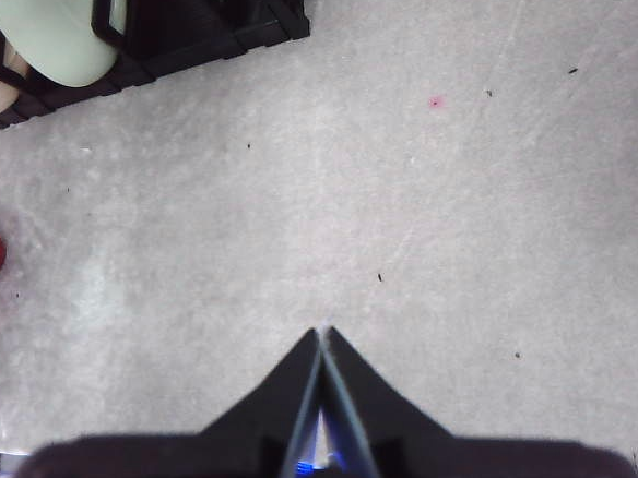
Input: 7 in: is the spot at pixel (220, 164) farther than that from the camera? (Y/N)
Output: Y
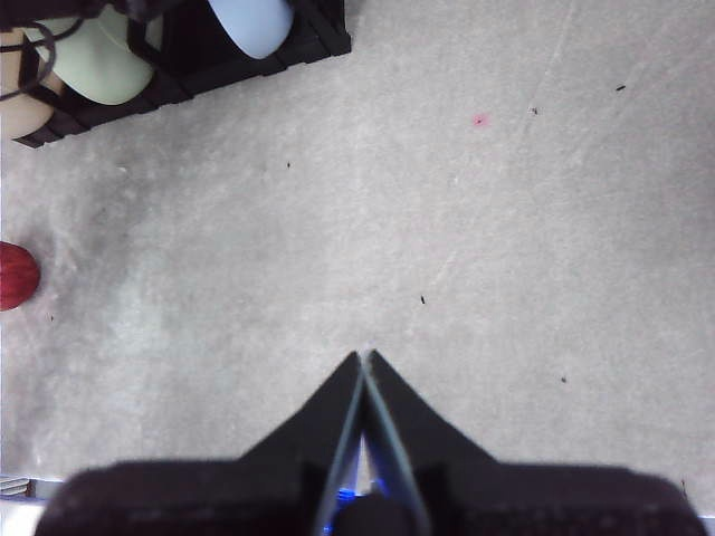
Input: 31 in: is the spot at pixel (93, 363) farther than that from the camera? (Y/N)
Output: N
